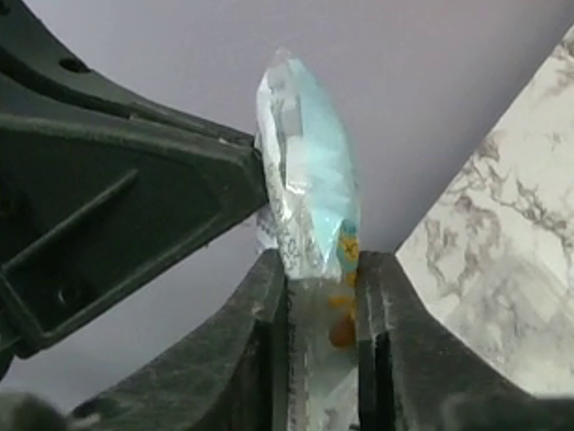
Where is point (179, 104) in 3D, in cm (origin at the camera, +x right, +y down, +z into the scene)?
(-9.5, -9.9, 66.0)

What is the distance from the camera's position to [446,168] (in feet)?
2.395

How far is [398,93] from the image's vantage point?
26.87 inches

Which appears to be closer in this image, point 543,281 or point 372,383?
point 372,383

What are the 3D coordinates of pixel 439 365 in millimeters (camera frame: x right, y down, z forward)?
(18, 18, 86)

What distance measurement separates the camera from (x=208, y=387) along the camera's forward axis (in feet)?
0.271

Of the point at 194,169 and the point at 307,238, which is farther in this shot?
the point at 194,169

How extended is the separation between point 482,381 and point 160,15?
584 millimetres

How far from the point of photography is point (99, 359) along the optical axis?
2.610 feet

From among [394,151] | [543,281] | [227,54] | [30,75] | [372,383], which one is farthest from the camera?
[394,151]

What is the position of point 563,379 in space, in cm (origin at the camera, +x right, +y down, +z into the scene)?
(18.8, 11.2, 48.6)

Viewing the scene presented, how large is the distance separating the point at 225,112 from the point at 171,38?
0.270ft

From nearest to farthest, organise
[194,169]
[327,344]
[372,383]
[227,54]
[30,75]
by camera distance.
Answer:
[372,383] < [327,344] < [194,169] < [30,75] < [227,54]

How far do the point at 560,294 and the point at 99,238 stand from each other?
0.409 meters

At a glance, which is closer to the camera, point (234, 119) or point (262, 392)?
point (262, 392)

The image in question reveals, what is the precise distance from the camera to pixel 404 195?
0.741m

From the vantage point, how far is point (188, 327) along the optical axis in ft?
2.604

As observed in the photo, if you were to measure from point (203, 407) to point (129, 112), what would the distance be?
130 millimetres

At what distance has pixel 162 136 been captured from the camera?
177 mm

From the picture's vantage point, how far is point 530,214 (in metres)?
0.583

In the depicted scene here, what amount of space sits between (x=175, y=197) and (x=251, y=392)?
10.4cm

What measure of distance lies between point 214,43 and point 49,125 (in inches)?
18.52

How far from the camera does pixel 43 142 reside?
19.3cm
